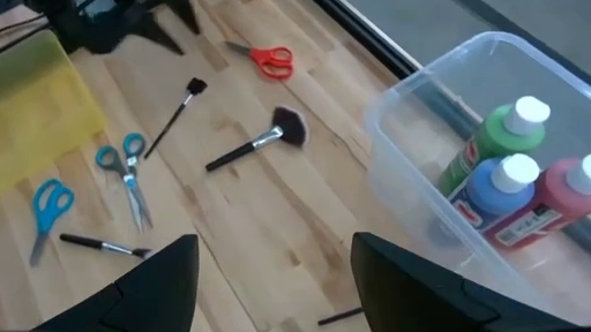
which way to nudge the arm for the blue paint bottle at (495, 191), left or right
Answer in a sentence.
With respect to the fingers, the blue paint bottle at (495, 191) is located on the right.

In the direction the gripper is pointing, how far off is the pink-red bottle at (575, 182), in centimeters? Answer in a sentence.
Along the tool axis, the pink-red bottle at (575, 182) sits beyond the tool tip by 19.1 cm.

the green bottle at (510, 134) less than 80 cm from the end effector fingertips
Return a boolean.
true

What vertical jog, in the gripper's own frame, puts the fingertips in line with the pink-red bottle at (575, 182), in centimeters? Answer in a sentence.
The TCP, moving up or down in the tool frame to center on the pink-red bottle at (575, 182), needs to go 4.4 cm down.

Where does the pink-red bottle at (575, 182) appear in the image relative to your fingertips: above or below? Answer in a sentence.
In the image, the pink-red bottle at (575, 182) is above the fingertips.

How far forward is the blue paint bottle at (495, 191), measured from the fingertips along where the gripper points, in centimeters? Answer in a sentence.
Counting only the direction the gripper points, the blue paint bottle at (495, 191) is ahead of the jaw tips by 20.1 cm.

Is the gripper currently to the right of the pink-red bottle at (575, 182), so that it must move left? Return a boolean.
false

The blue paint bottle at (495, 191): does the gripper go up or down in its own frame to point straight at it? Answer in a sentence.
To aim directly at the blue paint bottle at (495, 191), the end effector must shift, in its own frame, down.

